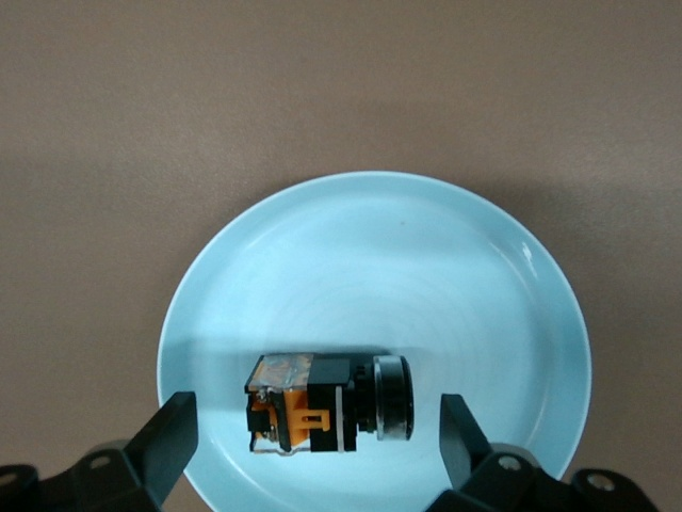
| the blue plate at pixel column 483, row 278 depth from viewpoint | 17.9 centimetres |
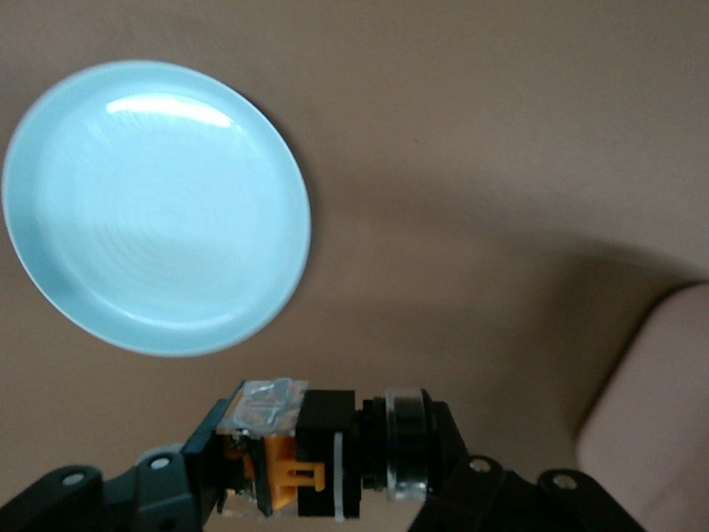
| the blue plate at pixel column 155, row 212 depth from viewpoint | 27.8 centimetres |
